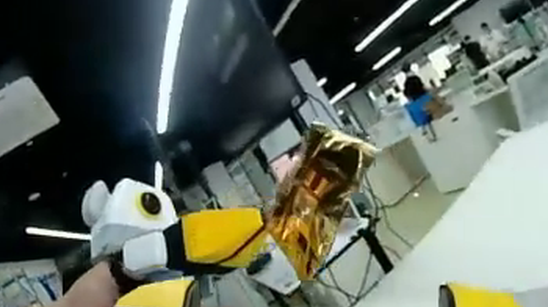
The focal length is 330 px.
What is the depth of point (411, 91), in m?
4.396
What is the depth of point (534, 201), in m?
0.578
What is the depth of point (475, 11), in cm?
490.4
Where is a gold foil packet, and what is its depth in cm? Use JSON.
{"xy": [328, 173], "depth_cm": 14.1}
